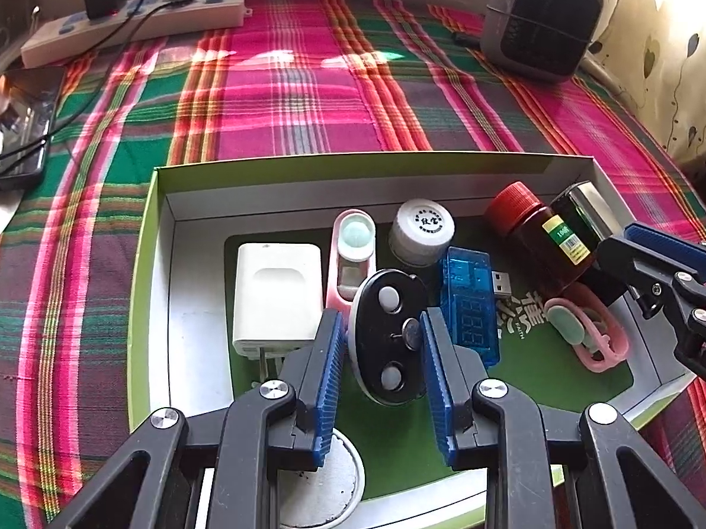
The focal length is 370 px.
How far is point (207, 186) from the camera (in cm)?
14.4
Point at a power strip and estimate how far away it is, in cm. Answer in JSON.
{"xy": [137, 19], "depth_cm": 24.8}
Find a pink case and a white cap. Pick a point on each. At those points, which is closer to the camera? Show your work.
Pink case: pixel (350, 255), depth ≈ 13.8 cm
White cap: pixel (422, 223), depth ≈ 15.9 cm
Depths: 13.8 < 15.9
Closer: pink case
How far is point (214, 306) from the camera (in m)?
0.14
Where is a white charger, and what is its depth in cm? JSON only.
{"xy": [276, 297], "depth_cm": 12.3}
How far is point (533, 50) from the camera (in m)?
0.31
